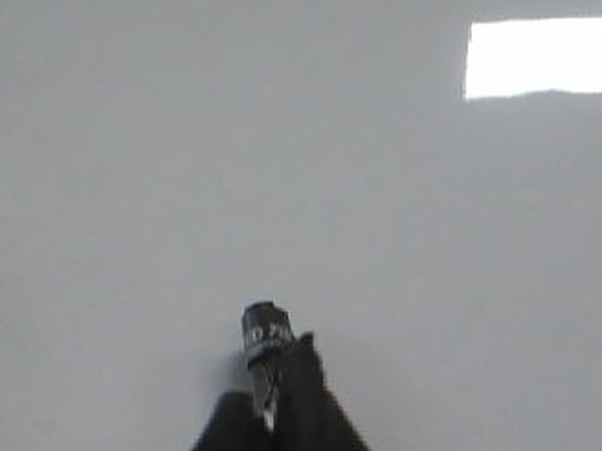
> camera to the spot at pixel (15, 167) distance pls
a. 0.26 metres
b. 0.42 metres
b
> Can you measure the spot at pixel (263, 275) to the spot at pixel (329, 428)?
a. 0.49 metres
b. 0.28 metres
c. 0.16 metres
d. 0.84 metres
b
> Depth reading at the spot at pixel (432, 132)?
a. 0.41 metres
b. 4.01 metres
c. 0.87 metres
d. 1.87 metres
a
